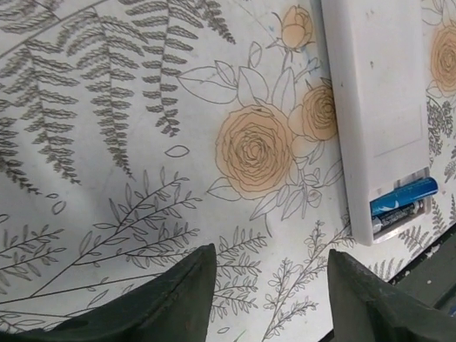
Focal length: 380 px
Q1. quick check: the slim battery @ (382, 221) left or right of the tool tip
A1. right

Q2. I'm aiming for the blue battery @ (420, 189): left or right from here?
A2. right

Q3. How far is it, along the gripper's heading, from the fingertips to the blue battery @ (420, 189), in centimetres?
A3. 5.9 centimetres

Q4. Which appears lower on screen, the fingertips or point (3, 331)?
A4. point (3, 331)

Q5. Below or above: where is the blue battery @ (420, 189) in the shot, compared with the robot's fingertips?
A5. above

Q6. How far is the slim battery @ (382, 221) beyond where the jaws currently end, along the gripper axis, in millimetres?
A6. 45 millimetres

